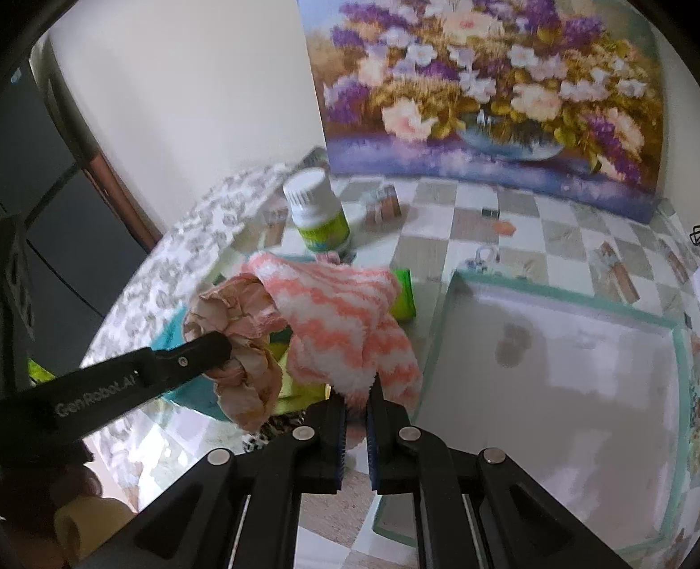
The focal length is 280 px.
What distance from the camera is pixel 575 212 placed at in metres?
0.29

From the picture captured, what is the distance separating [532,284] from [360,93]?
0.37m

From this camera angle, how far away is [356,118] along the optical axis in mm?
392

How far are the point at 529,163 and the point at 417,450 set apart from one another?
0.42 m

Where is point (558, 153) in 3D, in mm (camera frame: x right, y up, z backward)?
(300, 200, -282)

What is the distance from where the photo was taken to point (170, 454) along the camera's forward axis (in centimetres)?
21.4

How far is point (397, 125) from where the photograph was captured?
37.4 centimetres

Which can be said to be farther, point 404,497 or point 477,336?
point 477,336

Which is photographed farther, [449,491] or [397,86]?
[397,86]

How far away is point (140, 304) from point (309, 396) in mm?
417

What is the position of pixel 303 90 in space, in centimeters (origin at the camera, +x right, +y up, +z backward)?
(-9.2, 38.9, -44.3)

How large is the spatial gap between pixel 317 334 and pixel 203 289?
297 mm

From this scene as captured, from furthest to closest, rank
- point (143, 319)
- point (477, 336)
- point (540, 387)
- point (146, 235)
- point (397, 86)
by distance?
point (146, 235), point (143, 319), point (397, 86), point (477, 336), point (540, 387)

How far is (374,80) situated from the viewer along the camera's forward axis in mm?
337

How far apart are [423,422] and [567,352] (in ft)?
0.49

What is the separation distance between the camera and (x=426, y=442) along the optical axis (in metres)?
0.07

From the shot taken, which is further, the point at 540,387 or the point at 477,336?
the point at 477,336

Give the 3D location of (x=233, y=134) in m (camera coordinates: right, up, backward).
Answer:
(-0.295, 0.387, -0.583)

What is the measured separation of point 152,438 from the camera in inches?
8.96

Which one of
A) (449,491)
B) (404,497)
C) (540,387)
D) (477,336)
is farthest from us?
(477,336)

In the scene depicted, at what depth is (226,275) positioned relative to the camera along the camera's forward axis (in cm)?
35.8

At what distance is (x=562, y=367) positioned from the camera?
0.18 m

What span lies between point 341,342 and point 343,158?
41.9 cm
